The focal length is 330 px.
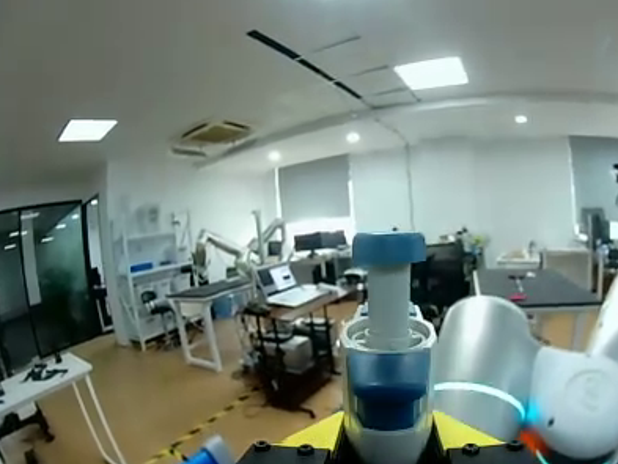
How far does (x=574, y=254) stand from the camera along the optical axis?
3712 millimetres

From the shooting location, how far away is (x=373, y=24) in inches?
78.75

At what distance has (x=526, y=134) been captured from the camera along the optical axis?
4180 mm

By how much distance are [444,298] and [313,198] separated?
3643mm

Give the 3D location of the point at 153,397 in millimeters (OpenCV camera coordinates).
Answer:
(-1474, 1353, 2493)

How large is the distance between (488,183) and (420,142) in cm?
127.1

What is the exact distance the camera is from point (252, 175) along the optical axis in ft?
21.09

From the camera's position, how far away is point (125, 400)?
2441 millimetres

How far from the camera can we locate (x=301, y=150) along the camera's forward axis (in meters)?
5.32

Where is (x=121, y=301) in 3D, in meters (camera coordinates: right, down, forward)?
(-2.716, 0.824, 4.157)

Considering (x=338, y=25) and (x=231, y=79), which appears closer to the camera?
(x=338, y=25)

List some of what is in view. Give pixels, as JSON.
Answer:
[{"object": "pipette", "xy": [386, 433]}]

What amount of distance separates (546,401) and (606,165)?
5.56 m

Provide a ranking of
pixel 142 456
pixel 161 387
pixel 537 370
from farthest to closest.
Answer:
pixel 161 387, pixel 142 456, pixel 537 370

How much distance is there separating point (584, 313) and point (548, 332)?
5.373 ft

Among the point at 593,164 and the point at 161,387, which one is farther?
the point at 593,164

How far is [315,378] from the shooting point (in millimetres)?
2575

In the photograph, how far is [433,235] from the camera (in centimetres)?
502.2
